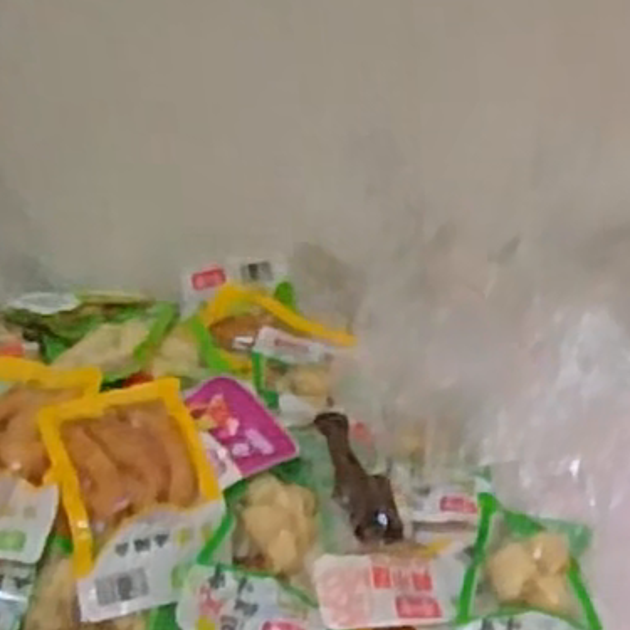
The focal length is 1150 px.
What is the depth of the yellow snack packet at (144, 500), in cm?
62.3
